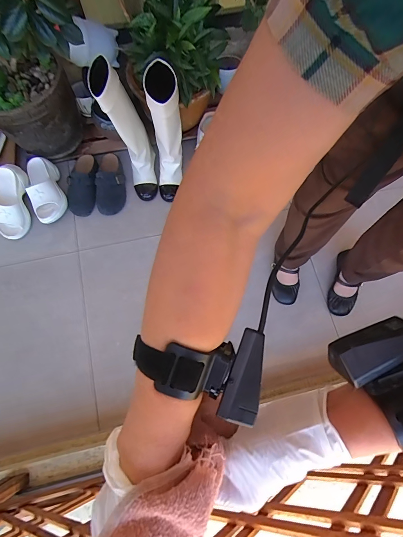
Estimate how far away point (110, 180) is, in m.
1.049
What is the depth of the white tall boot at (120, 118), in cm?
95.4
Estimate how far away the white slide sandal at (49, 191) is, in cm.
105.0
